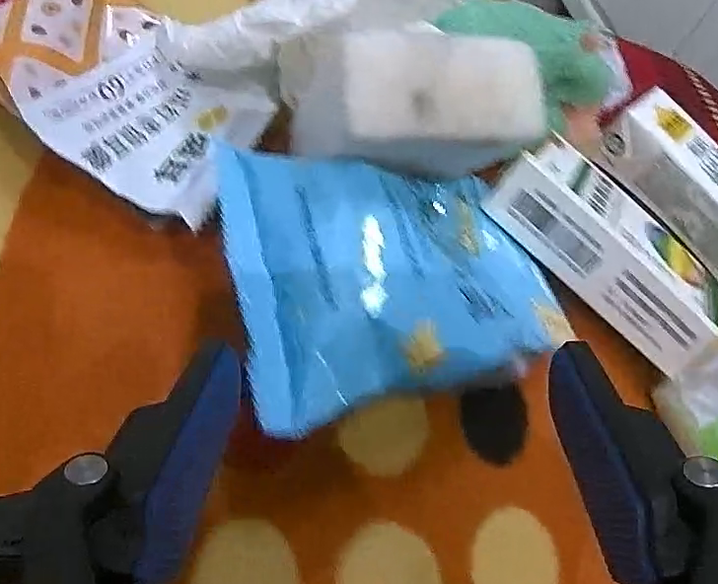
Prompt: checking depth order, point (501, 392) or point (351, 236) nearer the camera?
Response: point (351, 236)

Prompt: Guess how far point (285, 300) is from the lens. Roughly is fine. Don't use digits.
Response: fifteen centimetres

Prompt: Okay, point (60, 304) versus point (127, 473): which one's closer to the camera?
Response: point (127, 473)

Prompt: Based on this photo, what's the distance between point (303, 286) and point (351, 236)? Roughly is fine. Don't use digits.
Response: two centimetres

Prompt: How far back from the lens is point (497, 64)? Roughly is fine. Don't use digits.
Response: fifteen centimetres

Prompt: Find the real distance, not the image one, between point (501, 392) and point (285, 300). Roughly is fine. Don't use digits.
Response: nine centimetres

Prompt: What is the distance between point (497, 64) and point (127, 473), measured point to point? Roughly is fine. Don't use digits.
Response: thirteen centimetres

